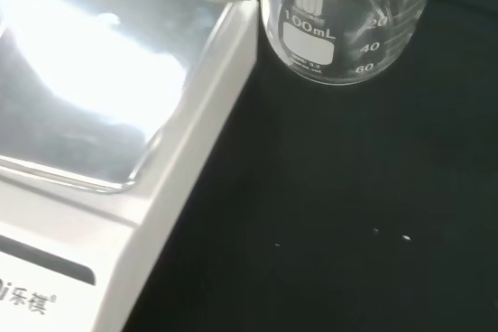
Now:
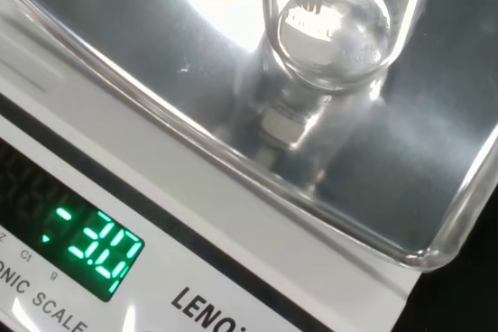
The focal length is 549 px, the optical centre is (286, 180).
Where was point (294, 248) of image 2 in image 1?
[38, 212]
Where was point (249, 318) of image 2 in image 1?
[11, 273]
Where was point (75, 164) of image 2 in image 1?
out of view
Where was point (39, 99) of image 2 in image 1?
out of view
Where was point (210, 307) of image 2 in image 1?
out of view
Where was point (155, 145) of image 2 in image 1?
out of view
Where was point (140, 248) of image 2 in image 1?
out of view
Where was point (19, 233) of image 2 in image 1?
out of view
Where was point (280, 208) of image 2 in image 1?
[22, 186]
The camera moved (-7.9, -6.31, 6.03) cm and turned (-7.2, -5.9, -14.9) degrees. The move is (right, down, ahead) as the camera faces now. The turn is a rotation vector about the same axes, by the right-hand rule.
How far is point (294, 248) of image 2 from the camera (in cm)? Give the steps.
In image 1: (38, 212)
Lens distortion: small
With the camera's turn undone = (38, 212) rotated by (7.2, 5.9, 14.9) degrees = (110, 88)
Disparity in x = 110 - 294 = -184 px
Pixels from centre = 110 - 286 = -176 px
Depth = (focal length · move right - pixels from centre · move ahead) / disparity = (549 · (-7.9) - (-176) · 6.03) / (-184) = (-4337.1 - (-1061.28)) / (-184) = -3275.82 / (-184) = 17.8 cm
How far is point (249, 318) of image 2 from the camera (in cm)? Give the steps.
In image 1: (11, 273)
Lens distortion: small
With the camera's turn undone = (11, 273) rotated by (7.2, 5.9, 14.9) degrees = (74, 139)
Disparity in y = 139 - 318 = -179 px
Pixels from centre = 139 - 180 = -41 px
Depth = (focal length · move down - pixels from centre · move ahead) / disparity = (549 · (-6.31) - (-41) · 6.03) / (-179) = (-3464.19 - (-247.23)) / (-179) = -3216.96 / (-179) = 18.0 cm
